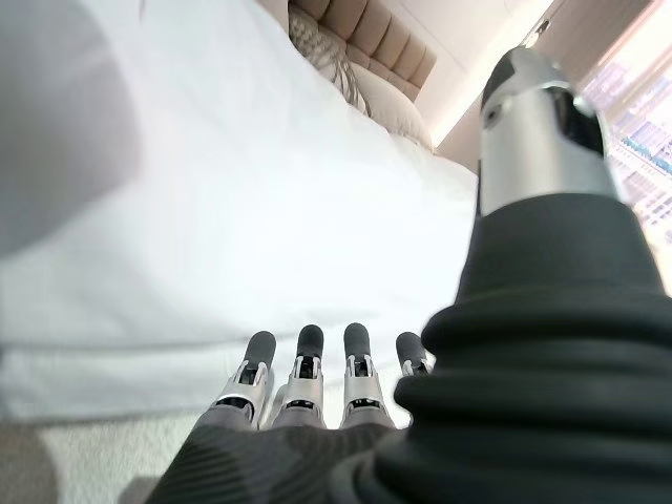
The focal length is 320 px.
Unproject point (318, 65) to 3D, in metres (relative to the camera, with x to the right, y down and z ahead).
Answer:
(-0.040, -0.663, 1.115)

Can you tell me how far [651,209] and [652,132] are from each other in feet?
1.640

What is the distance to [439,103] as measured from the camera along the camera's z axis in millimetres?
2449

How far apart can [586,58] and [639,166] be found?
815mm

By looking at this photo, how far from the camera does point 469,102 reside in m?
2.628

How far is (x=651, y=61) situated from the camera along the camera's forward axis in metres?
2.051

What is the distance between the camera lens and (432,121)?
2553 mm

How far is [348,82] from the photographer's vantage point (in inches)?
48.46

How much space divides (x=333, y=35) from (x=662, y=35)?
218.5 centimetres

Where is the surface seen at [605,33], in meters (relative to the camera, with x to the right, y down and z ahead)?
(1.787, -1.465, 2.092)

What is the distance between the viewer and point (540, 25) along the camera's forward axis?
2.141 meters

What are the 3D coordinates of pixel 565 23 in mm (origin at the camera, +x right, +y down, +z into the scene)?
(1556, -1555, 2140)

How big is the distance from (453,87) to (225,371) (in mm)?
2735

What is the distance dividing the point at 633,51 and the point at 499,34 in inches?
33.66

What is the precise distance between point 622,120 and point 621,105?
9.8cm

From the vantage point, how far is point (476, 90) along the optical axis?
257.2 cm

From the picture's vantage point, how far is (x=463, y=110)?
8.756ft

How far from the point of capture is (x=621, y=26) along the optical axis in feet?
6.721
